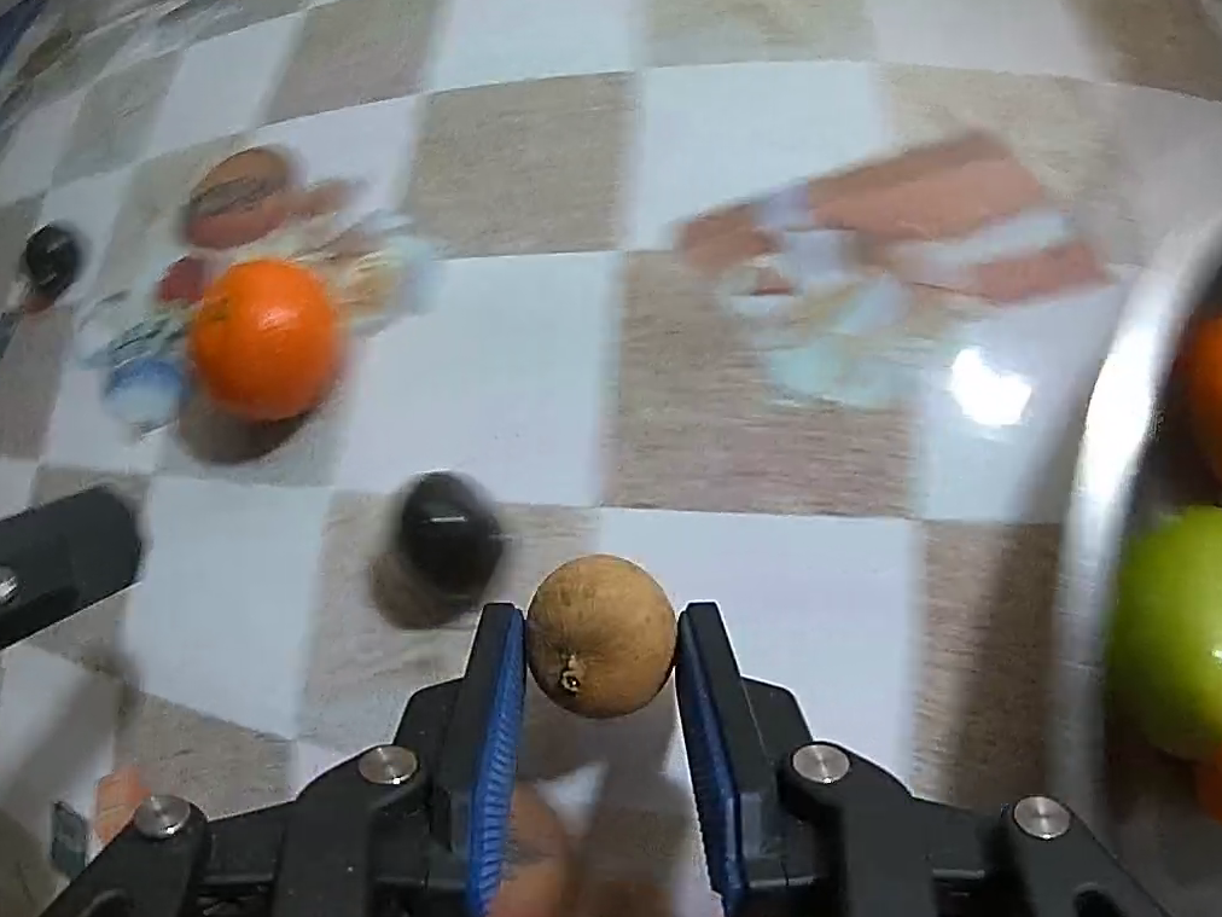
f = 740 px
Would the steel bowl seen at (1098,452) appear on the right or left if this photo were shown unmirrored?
right
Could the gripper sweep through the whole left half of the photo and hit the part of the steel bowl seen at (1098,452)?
no
